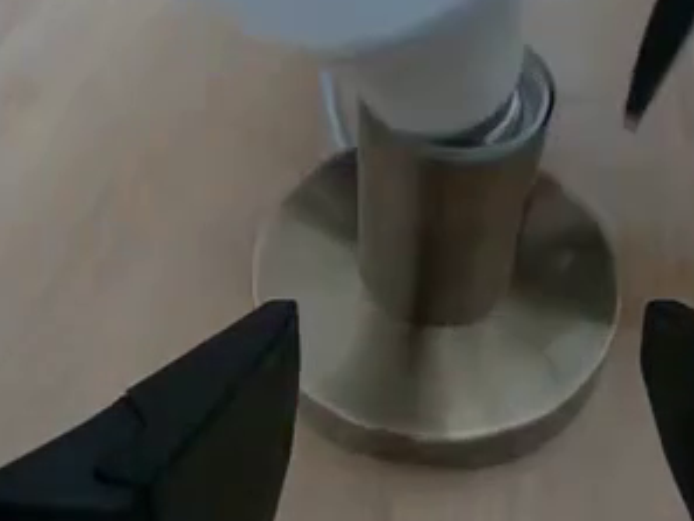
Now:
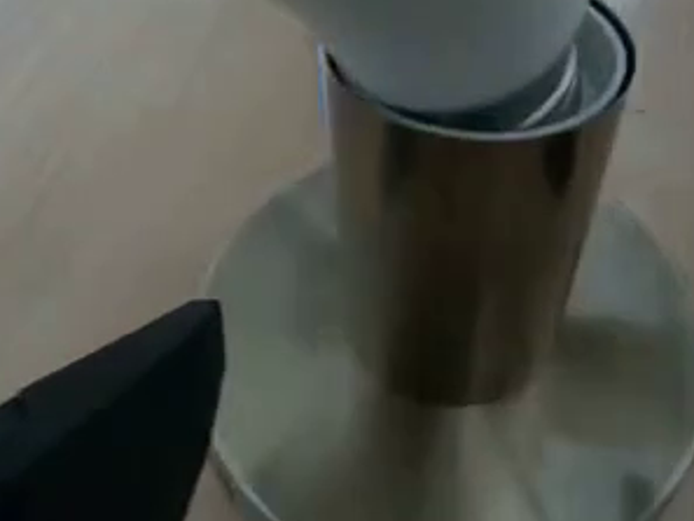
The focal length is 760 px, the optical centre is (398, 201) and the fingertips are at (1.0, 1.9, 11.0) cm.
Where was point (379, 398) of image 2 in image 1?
[393, 326]
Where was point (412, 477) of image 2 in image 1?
[412, 373]
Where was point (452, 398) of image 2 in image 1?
[439, 321]
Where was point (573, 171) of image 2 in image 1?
[519, 170]
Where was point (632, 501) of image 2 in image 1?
[563, 380]
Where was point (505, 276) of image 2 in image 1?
[479, 244]
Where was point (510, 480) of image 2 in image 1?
[478, 371]
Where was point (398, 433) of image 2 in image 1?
[405, 346]
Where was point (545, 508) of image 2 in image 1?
[502, 388]
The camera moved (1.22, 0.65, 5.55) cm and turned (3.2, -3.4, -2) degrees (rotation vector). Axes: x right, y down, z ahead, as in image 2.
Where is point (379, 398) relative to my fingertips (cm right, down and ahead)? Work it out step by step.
Same point in image 1: (393, 326)
Lens distortion: small
Without the rotation = (393, 326) rotated by (-3.2, 3.4, 2) degrees = (433, 371)
Parallax in x = 433 - 379 = 54 px
Pixels from centre = 433 - 398 = 35 px
Depth = (focal length * move right - pixels from centre * move ahead) / parallax = (760 * 1.22 - 35 * 5.55) / 54 = (927.2 - 194.25) / 54 = 732.95 / 54 = 13.6 cm
Right of the camera = (x - centre x) * depth / focal length = (379 - 398) * 13.6 / 760 = -0.3 cm
Down from the camera = (y - centre y) * depth / focal length = (398 - 201) * 13.6 / 760 = 3.5 cm
Offset = (right, down, depth) - fingertips = (-0.3, 3.5, 13.6) - (1.0, 1.9, 11.0) = (-1.3, 1.6, 2.6) cm
Between the fingers? no
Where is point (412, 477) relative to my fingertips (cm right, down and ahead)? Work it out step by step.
Same point in image 1: (412, 373)
Lens distortion: small
Without the rotation = (412, 373) rotated by (-3.2, 3.4, 2) degrees = (451, 420)
Parallax in y = 420 - 477 = -57 px
Pixels from centre = 420 - 201 = 219 px
Depth = (focal length * move down - pixels from centre * move ahead) / parallax = (760 * 0.65 - 219 * 5.55) / (-57) = (494 - 1215.45) / (-57) = -721.45 / (-57) = 12.7 cm
Right of the camera = (x - centre x) * depth / focal length = (412 - 398) * 12.7 / 760 = 0.2 cm
Down from the camera = (y - centre y) * depth / focal length = (477 - 201) * 12.7 / 760 = 4.6 cm
Offset = (right, down, depth) - fingertips = (0.2, 4.6, 12.7) - (1.0, 1.9, 11.0) = (-0.8, 2.7, 1.7) cm
Between the fingers? no
